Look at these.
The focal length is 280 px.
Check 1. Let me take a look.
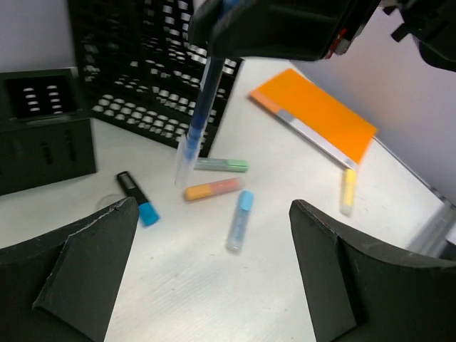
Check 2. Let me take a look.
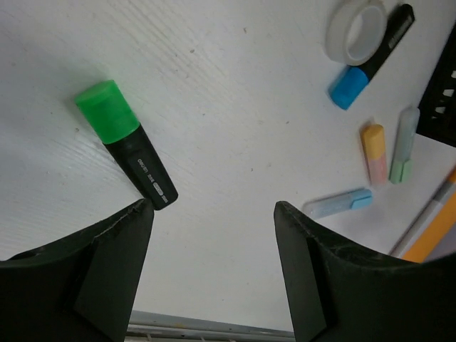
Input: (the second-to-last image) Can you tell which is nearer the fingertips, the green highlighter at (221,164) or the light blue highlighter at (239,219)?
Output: the light blue highlighter
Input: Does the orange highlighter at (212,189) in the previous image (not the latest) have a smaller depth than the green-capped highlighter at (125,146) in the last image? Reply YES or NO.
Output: NO
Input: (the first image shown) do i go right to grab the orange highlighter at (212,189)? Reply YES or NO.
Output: NO
